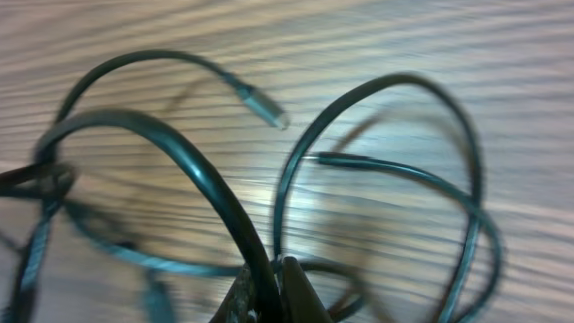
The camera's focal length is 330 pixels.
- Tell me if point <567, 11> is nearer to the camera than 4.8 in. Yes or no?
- no
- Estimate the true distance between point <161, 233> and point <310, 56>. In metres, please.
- about 0.142 m
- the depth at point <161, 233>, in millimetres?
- about 201 mm
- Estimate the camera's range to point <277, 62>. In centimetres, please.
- about 19.6 cm
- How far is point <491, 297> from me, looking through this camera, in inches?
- about 6.3 in
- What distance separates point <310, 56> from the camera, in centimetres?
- about 19.2 cm
